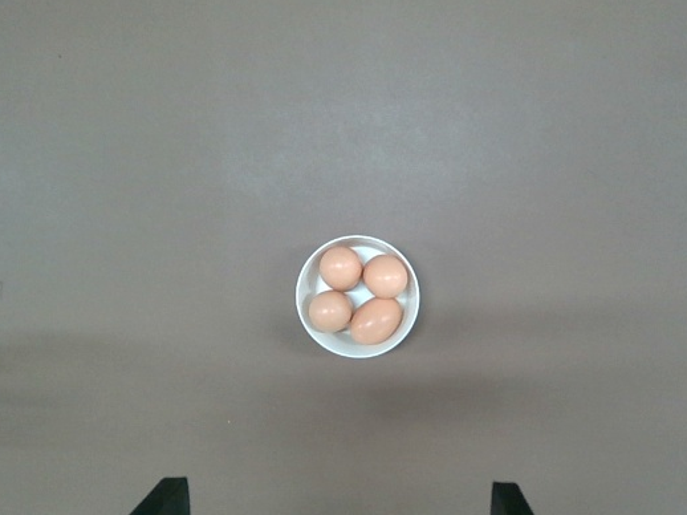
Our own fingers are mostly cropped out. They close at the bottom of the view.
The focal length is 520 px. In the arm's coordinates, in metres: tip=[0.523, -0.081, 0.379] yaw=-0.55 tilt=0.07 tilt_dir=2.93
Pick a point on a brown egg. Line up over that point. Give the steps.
Brown egg: pixel (377, 319)
Where the gripper would land: (387, 318)
Gap right in the image ≈ -0.010 m
Gap up in the image ≈ 0.000 m
Image right, in the arm's axes = (cos(yaw), sin(yaw)) = (cos(-0.55), sin(-0.55)) = (0.853, -0.523)
Image up, in the arm's axes = (-sin(yaw), cos(yaw)) = (0.523, 0.853)
Move = gap right * image right + gap up * image up = -0.010 * (0.853, -0.523) + 0.000 * (0.523, 0.853) = (-0.009, 0.005) m
Goal = tip + move = (0.523, -0.081) + (-0.009, 0.005) = (0.514, -0.076) m
Distance to move = sqrt((-0.009)^2 + 0.005^2) = 0.010 m
Lined up already (within 0.02 m)? 0.010 < 0.02, so yes
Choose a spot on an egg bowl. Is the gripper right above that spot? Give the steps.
Egg bowl: pixel (368, 248)
Where the gripper would land: (387, 318)
Gap right in the image ≈ -0.021 m
Gap up in the image ≈ 0.066 m
Image right, in the arm's axes = (cos(yaw), sin(yaw)) = (cos(-0.55), sin(-0.55)) = (0.853, -0.523)
Image up, in the arm's axes = (-sin(yaw), cos(yaw)) = (0.523, 0.853)
Move = gap right * image right + gap up * image up = -0.021 * (0.853, -0.523) + 0.066 * (0.523, 0.853) = (0.017, 0.067) m
Goal = tip + move = (0.523, -0.081) + (0.017, 0.067) = (0.540, -0.014) m
Distance to move = sqrt(0.017^2 + 0.067^2) = 0.069 m
Lined up (within 0.02 m)? 0.069 >= 0.02, so no
